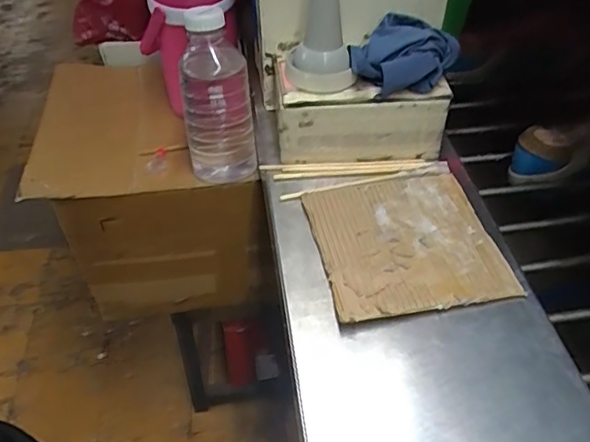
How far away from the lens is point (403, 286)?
1.667ft

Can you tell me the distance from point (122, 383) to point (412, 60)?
1.073 m

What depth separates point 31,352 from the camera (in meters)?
1.414

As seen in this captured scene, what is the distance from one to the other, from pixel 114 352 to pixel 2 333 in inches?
13.26

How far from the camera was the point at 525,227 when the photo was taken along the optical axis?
0.639 metres

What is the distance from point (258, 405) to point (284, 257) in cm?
80.4

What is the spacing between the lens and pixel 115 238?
2.619ft

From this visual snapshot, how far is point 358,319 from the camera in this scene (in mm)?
479

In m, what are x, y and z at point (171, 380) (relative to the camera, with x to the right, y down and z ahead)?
(-0.294, 0.380, 1.303)

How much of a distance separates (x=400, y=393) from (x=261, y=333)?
0.676 metres

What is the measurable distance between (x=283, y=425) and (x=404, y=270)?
805mm

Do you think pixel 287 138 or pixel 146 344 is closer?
pixel 287 138

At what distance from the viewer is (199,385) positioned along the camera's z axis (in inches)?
50.40

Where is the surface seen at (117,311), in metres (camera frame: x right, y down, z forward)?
(-0.303, 0.154, 0.932)

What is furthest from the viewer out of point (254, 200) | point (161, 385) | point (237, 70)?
point (161, 385)

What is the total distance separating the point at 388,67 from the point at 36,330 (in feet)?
4.127

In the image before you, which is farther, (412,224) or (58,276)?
(58,276)

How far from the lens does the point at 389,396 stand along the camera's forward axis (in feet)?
1.438

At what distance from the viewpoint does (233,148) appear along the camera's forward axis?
0.729m

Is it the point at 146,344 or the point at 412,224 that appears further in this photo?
the point at 146,344

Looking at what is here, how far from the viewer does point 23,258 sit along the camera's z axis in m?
1.612

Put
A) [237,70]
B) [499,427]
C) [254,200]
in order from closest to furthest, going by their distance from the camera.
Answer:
[499,427]
[237,70]
[254,200]

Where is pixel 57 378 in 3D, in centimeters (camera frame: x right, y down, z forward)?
(-58.6, 39.0, 135.5)
